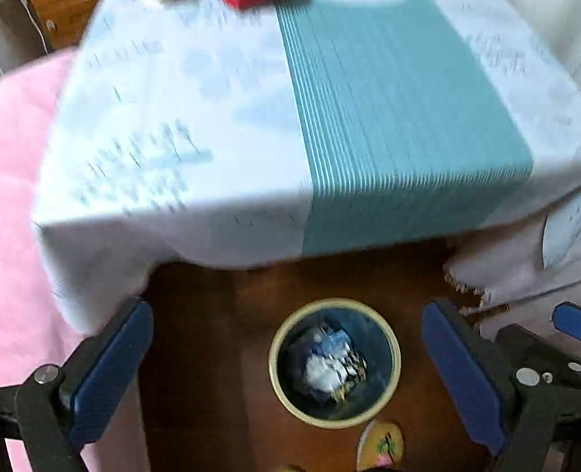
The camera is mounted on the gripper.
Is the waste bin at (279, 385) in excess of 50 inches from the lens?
No.

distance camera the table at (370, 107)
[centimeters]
The camera sees the table at (370, 107) at a depth of 29.0 centimeters.

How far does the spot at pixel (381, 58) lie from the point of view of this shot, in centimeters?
The z-distance from the camera to the spot at pixel (381, 58) is 31.6 centimeters.

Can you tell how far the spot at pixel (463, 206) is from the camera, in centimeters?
From the viewpoint of this photo, the spot at pixel (463, 206) is 32.2 centimeters away.

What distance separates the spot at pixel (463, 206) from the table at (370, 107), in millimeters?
Taking depth into account, the spot at pixel (463, 206) and the table at (370, 107) are 138 millimeters apart.

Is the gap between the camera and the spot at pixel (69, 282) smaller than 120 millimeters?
No.

